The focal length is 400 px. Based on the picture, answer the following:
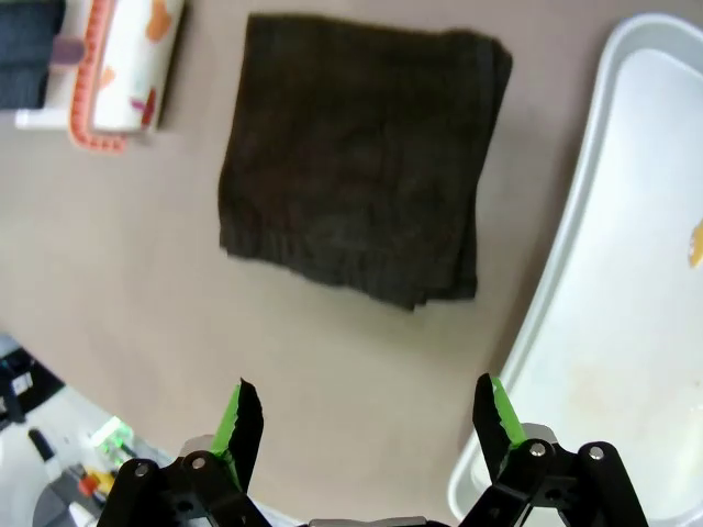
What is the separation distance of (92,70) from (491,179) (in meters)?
0.271

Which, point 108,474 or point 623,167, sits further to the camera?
point 108,474

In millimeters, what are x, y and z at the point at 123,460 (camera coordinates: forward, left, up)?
(578, 407, -338)

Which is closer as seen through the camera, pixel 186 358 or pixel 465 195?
pixel 465 195

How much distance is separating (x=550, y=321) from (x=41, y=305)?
0.537 metres

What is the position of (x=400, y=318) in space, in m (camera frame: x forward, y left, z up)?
(0.255, -0.031, -0.031)

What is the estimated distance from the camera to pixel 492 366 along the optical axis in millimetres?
244

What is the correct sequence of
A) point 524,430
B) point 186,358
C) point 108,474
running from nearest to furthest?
point 524,430 → point 186,358 → point 108,474

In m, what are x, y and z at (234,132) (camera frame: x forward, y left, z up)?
(0.249, 0.078, 0.092)

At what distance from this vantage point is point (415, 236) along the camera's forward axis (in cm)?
22.3

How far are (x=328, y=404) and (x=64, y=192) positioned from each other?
330 mm

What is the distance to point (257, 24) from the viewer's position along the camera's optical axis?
0.224 metres

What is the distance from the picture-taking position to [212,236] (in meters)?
0.283

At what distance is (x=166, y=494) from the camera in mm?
85

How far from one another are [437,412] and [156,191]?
270 millimetres

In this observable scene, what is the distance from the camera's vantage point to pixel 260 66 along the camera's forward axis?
0.232 meters

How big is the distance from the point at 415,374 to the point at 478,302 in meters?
0.066

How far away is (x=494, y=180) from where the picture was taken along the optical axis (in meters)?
0.216

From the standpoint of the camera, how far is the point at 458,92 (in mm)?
196

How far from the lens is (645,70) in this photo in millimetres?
166

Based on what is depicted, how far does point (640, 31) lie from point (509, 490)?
0.742 ft

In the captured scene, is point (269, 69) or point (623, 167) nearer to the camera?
point (623, 167)

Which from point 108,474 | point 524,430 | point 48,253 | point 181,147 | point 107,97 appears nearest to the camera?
point 524,430
